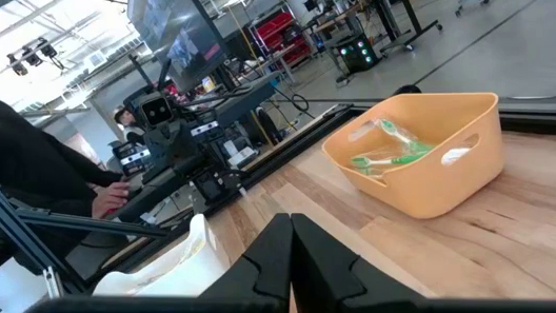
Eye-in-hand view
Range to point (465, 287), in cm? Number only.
27.6
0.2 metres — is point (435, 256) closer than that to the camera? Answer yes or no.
No
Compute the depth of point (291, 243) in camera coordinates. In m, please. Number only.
0.081
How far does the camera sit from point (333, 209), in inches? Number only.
19.2
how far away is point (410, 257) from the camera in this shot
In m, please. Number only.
0.334
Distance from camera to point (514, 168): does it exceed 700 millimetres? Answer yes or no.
No
